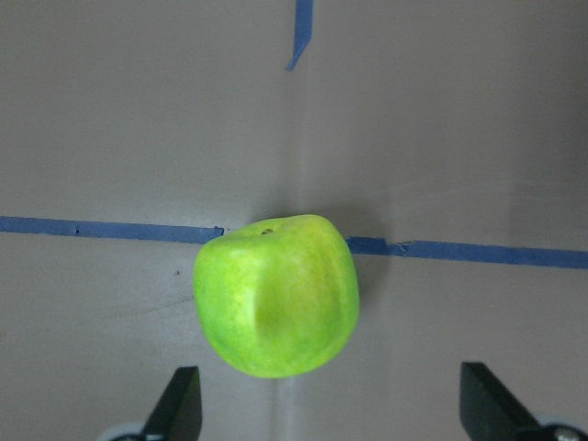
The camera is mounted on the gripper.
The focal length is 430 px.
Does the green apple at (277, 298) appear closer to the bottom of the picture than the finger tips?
No.

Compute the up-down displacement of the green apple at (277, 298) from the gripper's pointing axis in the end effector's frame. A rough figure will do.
Up: 1 inch.

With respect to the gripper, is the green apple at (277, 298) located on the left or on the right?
Left.

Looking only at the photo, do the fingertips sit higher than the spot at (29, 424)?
Yes.

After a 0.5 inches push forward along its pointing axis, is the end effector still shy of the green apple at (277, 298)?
Yes.

